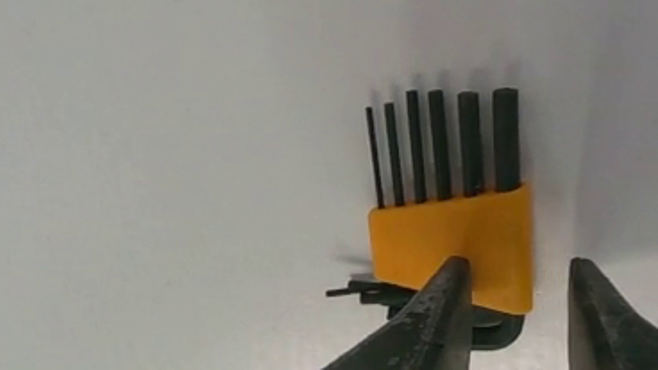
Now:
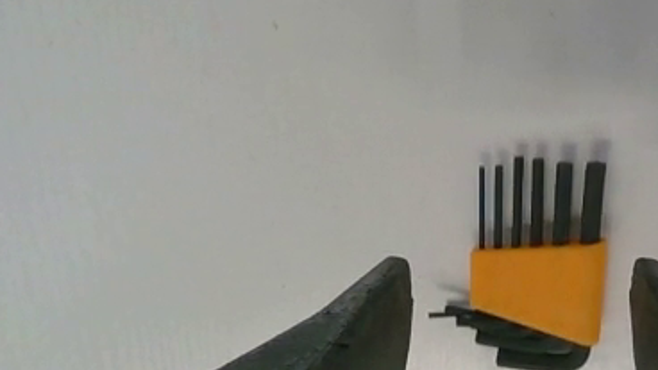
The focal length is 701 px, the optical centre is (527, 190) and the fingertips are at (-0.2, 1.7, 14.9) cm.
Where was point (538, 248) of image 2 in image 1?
[447, 202]
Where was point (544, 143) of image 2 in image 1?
[444, 71]
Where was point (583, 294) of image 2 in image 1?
[506, 253]
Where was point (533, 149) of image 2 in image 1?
[431, 79]
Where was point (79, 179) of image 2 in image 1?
out of view
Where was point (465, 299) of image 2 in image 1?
[368, 271]
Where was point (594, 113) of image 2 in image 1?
[500, 32]
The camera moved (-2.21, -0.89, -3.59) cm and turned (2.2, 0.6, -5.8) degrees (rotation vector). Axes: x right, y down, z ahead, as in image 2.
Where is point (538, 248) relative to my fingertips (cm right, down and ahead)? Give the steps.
Match in image 1: (447, 202)
Lens distortion: small
Corrected for the turn = (447, 202) rotated by (-2.2, -0.6, 5.8) degrees = (437, 220)
Shift in x = 437 − 538 = -101 px
Pixels from centre = 437 − 527 = -90 px
Depth = (focal length × move right − pixels from centre × move ahead) / shift = (701 × (-2.21) − (-90) × (-3.59)) / (-101) = (-1549.21 − 323.1) / (-101) = -1872.31 / (-101) = 18.5 cm
Right of the camera = (x − centre x) × depth / focal length = (538 − 527) × 18.5 / 701 = 0.3 cm
Down from the camera = (y − centre y) × depth / focal length = (248 − 190) × 18.5 / 701 = 1.5 cm
Offset = (right, down, depth) − fingertips = (0.3, 1.5, 18.5) − (-0.2, 1.7, 14.9) = (0.5, -0.2, 3.6) cm
Would closing now pinch that exact spot? no
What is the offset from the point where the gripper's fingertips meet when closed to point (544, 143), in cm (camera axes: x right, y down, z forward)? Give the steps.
Match in image 1: (444, 71)
Lens distortion: small
Corrected for the turn = (444, 71) rotated by (-2.2, -0.6, 5.8) degrees = (448, 90)
Shift in x = 448 − 544 = -96 px
Pixels from centre = 448 − 527 = -79 px
Depth = (focal length × move right − pixels from centre × move ahead) / shift = (701 × (-2.21) − (-79) × (-3.59)) / (-96) = (-1549.21 − 283.61) / (-96) = -1832.82 / (-96) = 19.1 cm
Right of the camera = (x − centre x) × depth / focal length = (544 − 527) × 19.1 / 701 = 0.5 cm
Down from the camera = (y − centre y) × depth / focal length = (143 − 190) × 19.1 / 701 = -1.3 cm
Offset = (right, down, depth) − fingertips = (0.5, -1.3, 19.1) − (-0.2, 1.7, 14.9) = (0.7, -3.0, 4.2) cm
Would closing now pinch that exact spot? no
